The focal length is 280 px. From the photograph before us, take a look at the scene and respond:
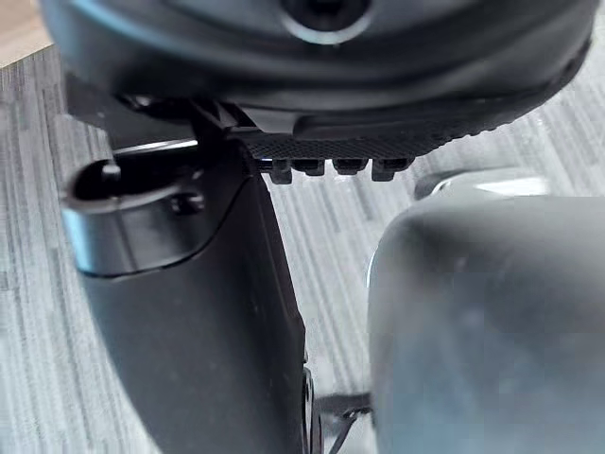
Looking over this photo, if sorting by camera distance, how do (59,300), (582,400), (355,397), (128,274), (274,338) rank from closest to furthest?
1. (128,274)
2. (274,338)
3. (582,400)
4. (355,397)
5. (59,300)

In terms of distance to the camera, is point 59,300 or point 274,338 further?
point 59,300

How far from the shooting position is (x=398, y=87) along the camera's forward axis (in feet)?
0.177

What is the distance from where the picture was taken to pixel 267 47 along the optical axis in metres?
0.045

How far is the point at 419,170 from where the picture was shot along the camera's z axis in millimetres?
521

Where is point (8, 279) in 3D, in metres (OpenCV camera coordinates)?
(-0.672, 0.106, 0.623)

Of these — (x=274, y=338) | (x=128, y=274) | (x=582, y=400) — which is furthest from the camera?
(x=582, y=400)

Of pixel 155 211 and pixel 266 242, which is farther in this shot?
pixel 266 242

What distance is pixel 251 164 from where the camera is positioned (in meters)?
0.063

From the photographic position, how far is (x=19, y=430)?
0.584 meters

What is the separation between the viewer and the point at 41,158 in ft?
2.104

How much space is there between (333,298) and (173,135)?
19.43 inches

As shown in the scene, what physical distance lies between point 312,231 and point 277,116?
0.477 meters

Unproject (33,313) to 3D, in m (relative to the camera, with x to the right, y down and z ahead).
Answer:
(-0.591, 0.175, 0.603)

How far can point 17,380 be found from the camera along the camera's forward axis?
595 millimetres

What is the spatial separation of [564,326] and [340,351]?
0.411 m

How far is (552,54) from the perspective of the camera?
0.053 metres

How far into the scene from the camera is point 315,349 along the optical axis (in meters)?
0.514

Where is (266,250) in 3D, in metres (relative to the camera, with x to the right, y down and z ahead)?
(-0.009, 0.004, 0.062)

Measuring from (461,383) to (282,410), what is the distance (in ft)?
0.420

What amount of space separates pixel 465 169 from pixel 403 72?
540mm
